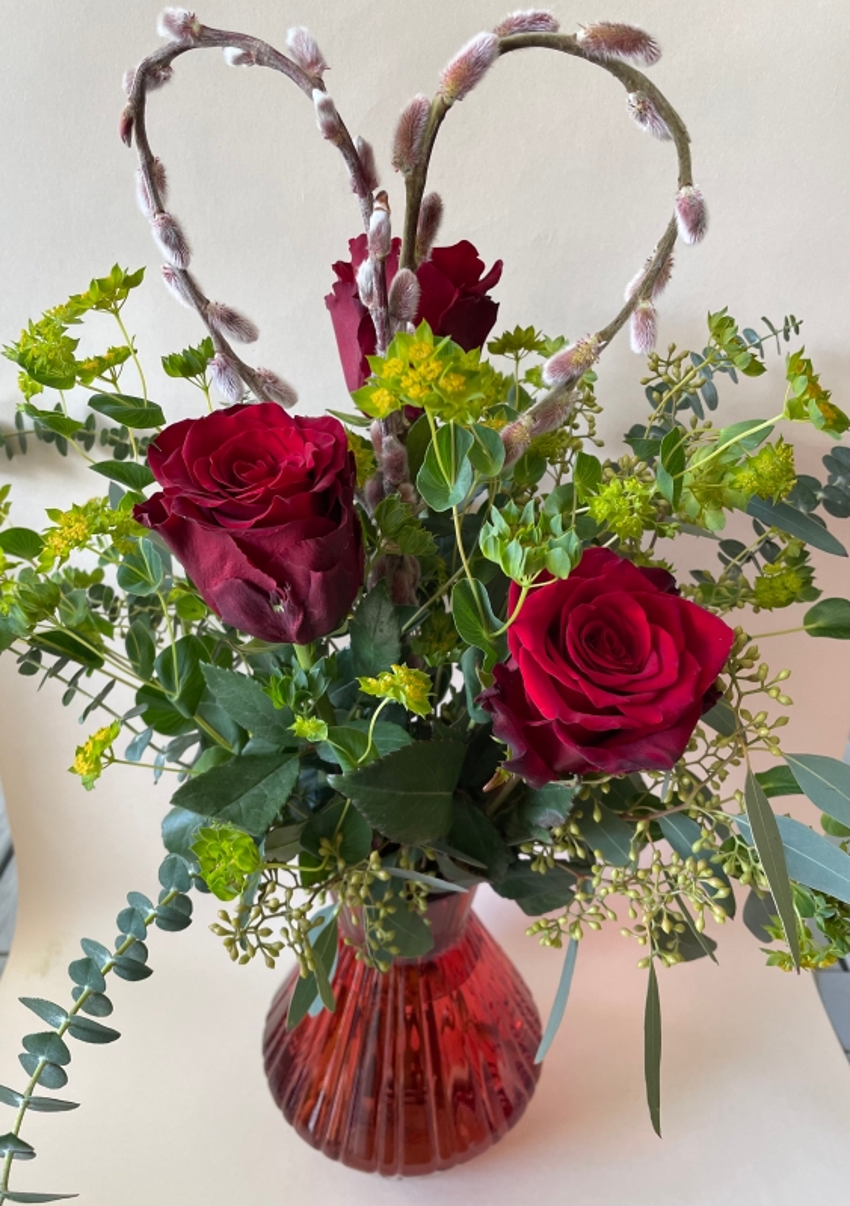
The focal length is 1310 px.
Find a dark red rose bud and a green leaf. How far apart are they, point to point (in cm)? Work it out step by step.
Dark red rose bud: pixel (604, 672), depth: about 38.6 cm
Green leaf: pixel (772, 859), depth: about 42.1 cm
Offset across the image: about 8.5 cm
Depth offset = 42.1 - 38.6 = 3.5 cm
Straight-line distance = sqrt(offset across the image^2 + depth offset^2) = sqrt(8.5^2 + 3.5^2) = 9.2 cm
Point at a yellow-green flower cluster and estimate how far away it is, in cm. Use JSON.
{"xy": [429, 379], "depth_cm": 37.5}
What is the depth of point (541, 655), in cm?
38.2
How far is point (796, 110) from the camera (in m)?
0.614
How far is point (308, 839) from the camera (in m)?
0.477
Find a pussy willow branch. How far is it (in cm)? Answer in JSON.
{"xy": [147, 156], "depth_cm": 42.3}
